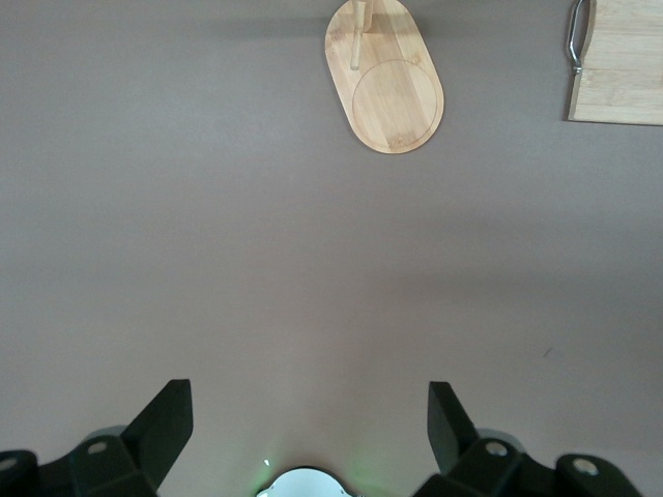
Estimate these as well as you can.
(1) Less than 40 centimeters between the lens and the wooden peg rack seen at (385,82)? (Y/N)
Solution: N
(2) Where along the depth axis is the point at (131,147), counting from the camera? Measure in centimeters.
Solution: 61.0 centimeters.
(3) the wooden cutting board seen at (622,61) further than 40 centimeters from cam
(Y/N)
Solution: Y
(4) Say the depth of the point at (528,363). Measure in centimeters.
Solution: About 65.2 centimeters from the camera.
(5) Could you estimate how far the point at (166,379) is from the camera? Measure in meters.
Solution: Estimated at 0.691 meters.
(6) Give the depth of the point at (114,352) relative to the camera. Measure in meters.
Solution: Maybe 0.685 meters.
